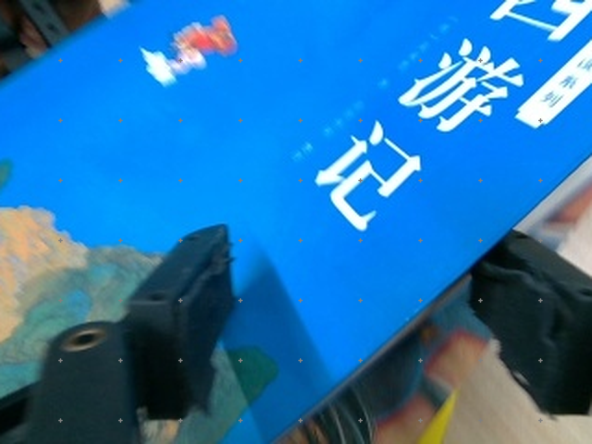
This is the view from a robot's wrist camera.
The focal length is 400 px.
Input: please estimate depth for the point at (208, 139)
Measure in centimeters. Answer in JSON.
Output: {"answer_cm": 12.8}
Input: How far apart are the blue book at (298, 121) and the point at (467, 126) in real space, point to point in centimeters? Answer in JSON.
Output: {"answer_cm": 4.8}
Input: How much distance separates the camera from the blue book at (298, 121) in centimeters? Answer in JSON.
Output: {"answer_cm": 12.1}
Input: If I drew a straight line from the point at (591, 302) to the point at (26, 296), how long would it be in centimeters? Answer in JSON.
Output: {"answer_cm": 12.4}
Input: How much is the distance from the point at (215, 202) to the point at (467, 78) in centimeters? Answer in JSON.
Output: {"answer_cm": 7.7}
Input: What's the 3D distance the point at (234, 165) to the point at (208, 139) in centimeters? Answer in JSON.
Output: {"answer_cm": 1.7}
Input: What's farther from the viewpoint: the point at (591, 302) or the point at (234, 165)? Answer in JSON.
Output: {"answer": "point at (234, 165)"}
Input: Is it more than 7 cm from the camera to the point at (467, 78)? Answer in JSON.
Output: {"answer": true}
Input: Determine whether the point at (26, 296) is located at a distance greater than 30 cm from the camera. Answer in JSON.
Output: {"answer": false}
